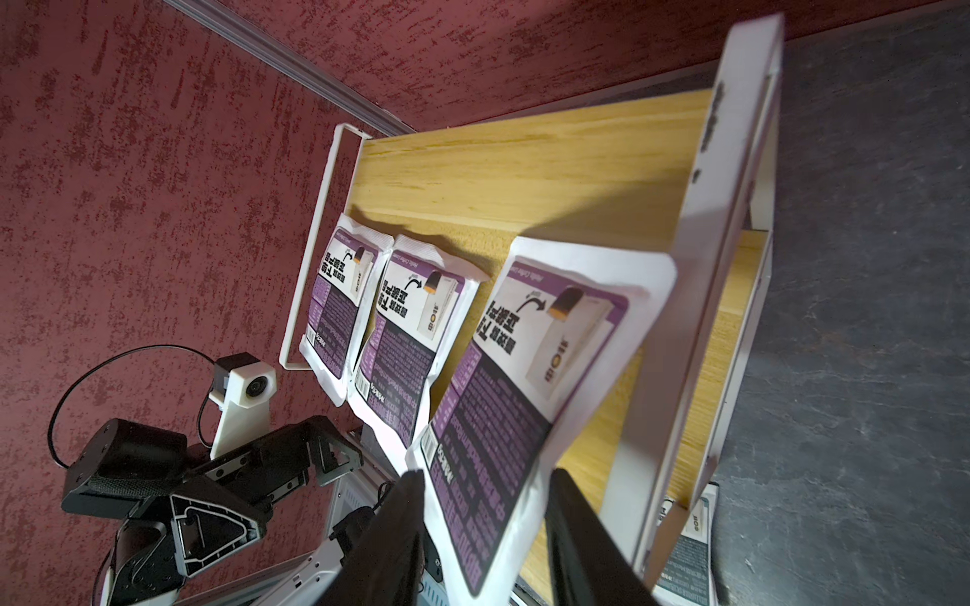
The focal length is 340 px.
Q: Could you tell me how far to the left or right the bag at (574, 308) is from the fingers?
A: Estimate: 2.9 centimetres right.
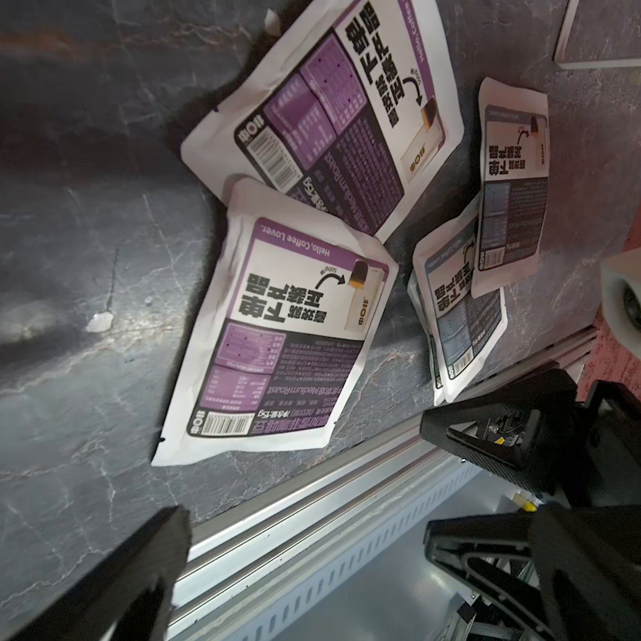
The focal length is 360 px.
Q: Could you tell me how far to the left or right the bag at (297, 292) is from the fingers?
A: Estimate: 2.7 centimetres left.
